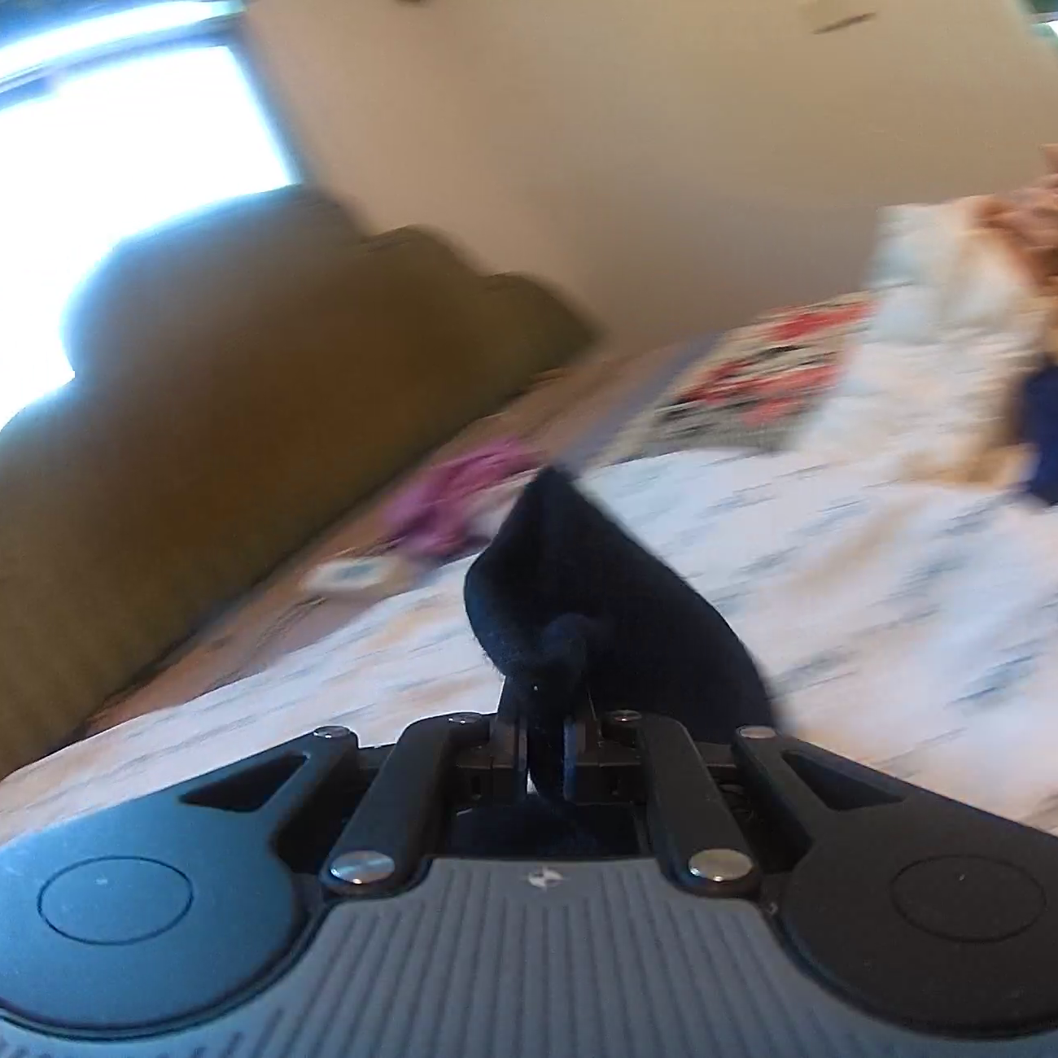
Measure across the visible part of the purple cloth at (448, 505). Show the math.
Physical size ~ 23.9 cm
Edges: (403, 548), (519, 440)
Apparent size = sqrt((519 - 403)**2 + (548 - 440)**2) = 158 px
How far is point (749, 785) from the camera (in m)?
0.080
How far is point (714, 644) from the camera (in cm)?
14.0
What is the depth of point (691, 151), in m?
1.432
